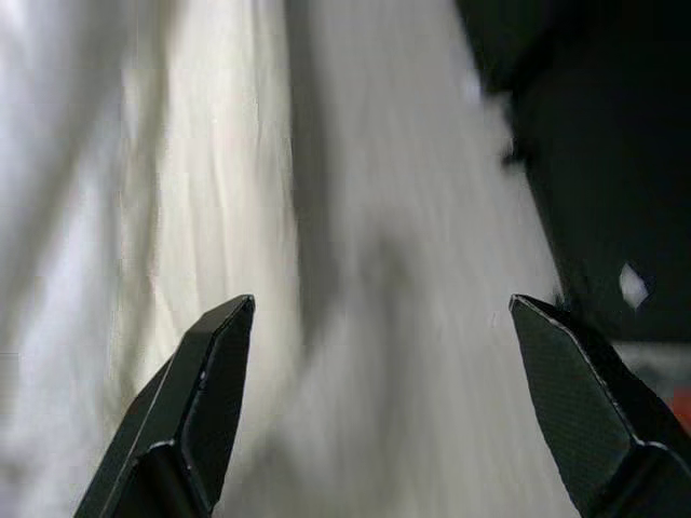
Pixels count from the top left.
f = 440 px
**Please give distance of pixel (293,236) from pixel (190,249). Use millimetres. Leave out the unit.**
71

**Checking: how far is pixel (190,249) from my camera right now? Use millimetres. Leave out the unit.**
261

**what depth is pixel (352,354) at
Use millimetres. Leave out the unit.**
583

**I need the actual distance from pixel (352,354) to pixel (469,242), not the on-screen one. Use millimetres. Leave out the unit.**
342

